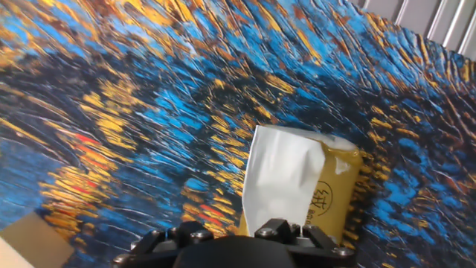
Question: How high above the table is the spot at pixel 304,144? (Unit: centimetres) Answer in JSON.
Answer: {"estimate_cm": 7.4}

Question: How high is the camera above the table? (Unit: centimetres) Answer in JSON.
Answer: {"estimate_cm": 34.6}

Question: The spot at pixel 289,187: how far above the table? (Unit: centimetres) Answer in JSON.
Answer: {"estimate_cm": 7.0}

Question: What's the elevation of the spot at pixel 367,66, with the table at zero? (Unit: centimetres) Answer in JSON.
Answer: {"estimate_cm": 0.0}

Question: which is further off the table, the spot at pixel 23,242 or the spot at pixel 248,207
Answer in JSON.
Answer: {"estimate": "spot at pixel 248,207"}

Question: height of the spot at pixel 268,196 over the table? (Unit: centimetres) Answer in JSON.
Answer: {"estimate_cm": 6.9}

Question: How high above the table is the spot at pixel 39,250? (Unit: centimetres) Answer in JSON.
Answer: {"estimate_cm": 3.5}

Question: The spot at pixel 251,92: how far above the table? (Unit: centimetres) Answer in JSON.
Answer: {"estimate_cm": 0.0}

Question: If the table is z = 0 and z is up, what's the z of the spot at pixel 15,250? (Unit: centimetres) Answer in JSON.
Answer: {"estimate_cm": 5.6}

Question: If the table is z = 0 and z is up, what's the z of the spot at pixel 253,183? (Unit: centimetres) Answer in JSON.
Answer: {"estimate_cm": 7.6}

